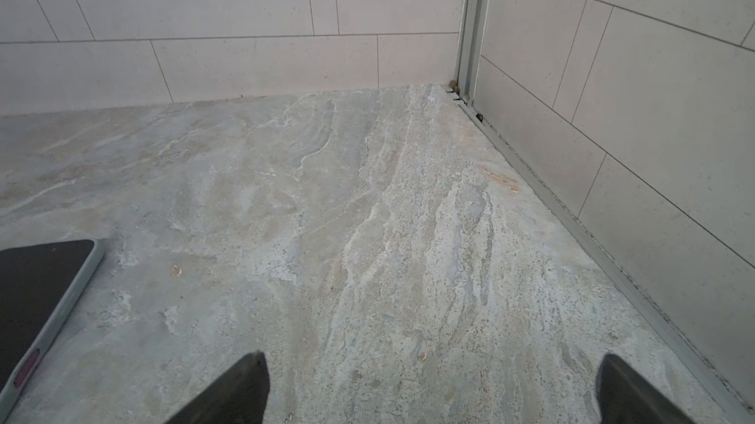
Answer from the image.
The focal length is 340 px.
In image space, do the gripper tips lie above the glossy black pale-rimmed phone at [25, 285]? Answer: No.
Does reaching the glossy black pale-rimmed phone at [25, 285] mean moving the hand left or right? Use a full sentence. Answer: Compared with the jaws, the glossy black pale-rimmed phone at [25, 285] is off to the left.
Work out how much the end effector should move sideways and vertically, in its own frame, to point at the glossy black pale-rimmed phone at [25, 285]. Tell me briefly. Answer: Shift 11.0 in to the left and 3.1 in down.
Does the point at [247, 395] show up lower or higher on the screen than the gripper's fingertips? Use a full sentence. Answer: In the image, the point at [247, 395] appears lower than the gripper's fingertips.
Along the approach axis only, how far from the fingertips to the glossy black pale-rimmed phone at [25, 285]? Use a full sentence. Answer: Measured along the approach axis, the fingertips are short of the glossy black pale-rimmed phone at [25, 285] by 4.9 in.
